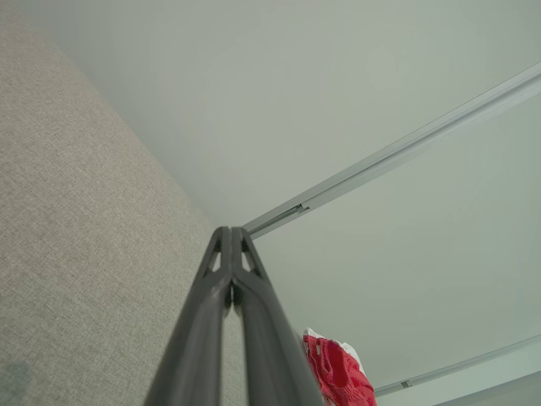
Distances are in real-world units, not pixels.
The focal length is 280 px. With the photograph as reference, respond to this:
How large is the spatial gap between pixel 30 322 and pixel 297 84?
58.9cm

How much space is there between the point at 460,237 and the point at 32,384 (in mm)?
950

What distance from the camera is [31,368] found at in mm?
129

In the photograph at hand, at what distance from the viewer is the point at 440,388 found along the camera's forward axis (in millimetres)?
1118

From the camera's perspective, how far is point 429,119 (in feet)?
2.205

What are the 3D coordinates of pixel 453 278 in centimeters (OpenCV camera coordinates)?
(54.9, 22.8, 90.5)

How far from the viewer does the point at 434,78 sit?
62.0 centimetres

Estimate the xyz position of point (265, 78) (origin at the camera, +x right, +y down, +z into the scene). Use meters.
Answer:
(-0.011, -0.261, 0.580)

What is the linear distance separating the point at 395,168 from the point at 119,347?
0.711m

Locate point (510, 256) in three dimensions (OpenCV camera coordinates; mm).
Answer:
(688, 154, 869)

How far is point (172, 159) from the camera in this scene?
655 millimetres

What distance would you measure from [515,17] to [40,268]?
0.809 m

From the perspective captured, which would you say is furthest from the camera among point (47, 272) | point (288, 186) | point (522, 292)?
point (522, 292)

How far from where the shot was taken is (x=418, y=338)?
1.052 meters

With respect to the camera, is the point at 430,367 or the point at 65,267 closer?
the point at 65,267

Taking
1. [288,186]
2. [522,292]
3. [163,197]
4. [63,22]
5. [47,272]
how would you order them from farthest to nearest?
[522,292] > [288,186] > [63,22] > [163,197] > [47,272]

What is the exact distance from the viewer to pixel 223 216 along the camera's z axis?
75.7cm

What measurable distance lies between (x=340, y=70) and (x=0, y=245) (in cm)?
61.9

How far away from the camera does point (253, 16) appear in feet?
1.688

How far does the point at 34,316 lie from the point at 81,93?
10.49 inches

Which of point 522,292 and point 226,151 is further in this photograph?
point 522,292

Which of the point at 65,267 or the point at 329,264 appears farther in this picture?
the point at 329,264

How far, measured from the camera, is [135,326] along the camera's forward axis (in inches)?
7.88
